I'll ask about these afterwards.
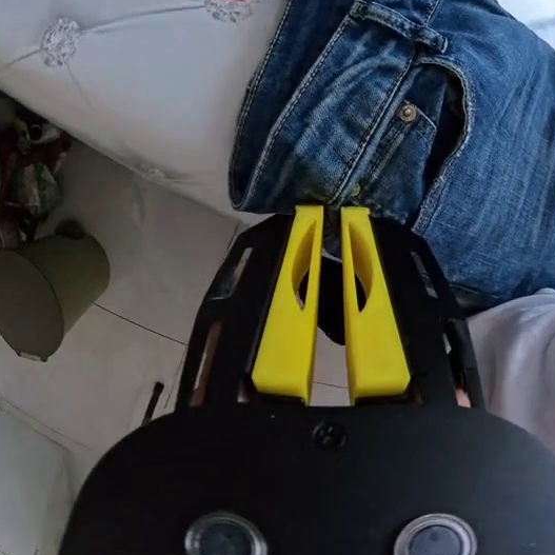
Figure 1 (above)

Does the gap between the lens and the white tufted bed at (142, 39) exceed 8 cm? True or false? true
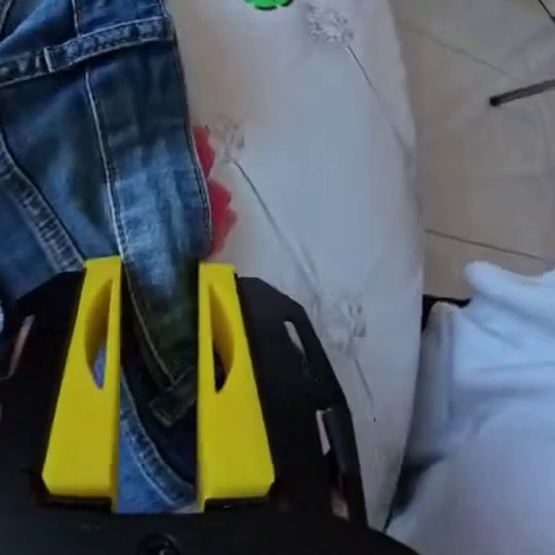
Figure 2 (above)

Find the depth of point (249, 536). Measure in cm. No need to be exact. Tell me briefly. The camera is 5 cm from point (249, 536).
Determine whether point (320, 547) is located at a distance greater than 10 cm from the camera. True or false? false
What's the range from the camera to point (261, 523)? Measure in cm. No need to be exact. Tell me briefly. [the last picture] Depth: 5 cm.
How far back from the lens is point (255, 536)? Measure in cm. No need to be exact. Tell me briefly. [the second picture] Depth: 5 cm.
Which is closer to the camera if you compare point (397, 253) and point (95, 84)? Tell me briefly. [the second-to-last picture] That would be point (397, 253).
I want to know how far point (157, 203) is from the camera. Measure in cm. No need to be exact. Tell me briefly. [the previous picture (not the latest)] Close to 98 cm.
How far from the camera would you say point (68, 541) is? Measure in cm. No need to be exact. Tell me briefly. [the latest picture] 4 cm.
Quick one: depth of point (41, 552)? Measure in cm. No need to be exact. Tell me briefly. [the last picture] It's roughly 4 cm from the lens.
